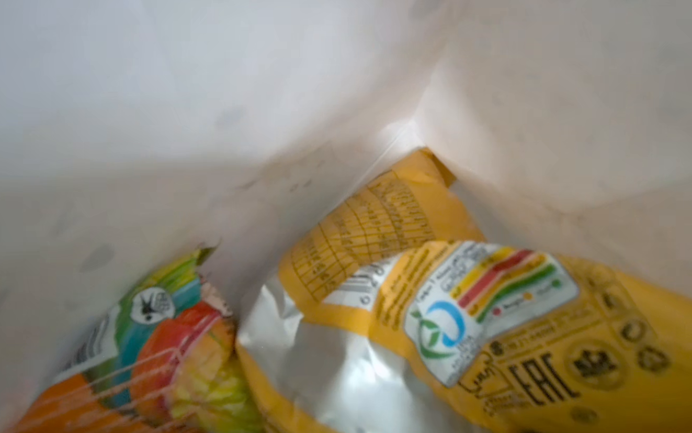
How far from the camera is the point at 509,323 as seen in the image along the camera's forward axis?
0.261ft

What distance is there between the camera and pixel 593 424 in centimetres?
7.3

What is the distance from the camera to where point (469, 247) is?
0.088 meters

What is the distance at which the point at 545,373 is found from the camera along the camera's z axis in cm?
7.5

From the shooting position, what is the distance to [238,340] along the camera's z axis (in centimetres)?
10.0

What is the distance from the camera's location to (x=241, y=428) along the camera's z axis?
3.74 inches

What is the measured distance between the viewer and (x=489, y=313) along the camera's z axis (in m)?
0.082

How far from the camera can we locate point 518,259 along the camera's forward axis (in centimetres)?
8.2
